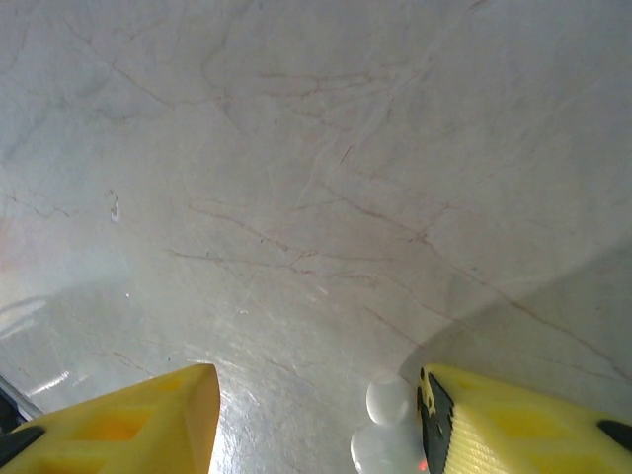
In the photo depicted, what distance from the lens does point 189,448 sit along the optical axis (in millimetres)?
73

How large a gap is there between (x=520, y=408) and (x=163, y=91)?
12.3cm

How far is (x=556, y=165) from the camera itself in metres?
0.069

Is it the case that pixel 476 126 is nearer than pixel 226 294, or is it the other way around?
pixel 476 126

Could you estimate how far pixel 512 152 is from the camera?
7.3cm

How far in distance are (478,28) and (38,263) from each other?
22.2 cm

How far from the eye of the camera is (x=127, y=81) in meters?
0.127

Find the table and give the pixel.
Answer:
(316, 197)

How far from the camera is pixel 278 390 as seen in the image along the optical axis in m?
0.124

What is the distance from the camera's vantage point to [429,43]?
7.6 cm

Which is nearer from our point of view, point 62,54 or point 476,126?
point 476,126

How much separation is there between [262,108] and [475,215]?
59 millimetres

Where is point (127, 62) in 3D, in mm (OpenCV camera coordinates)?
(-59, -57, 124)

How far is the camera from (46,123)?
16.1 centimetres

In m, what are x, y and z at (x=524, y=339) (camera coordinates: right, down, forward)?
(0.044, 0.021, 0.080)

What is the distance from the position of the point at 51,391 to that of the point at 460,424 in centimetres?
25.8

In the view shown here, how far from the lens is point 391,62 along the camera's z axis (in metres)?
0.080
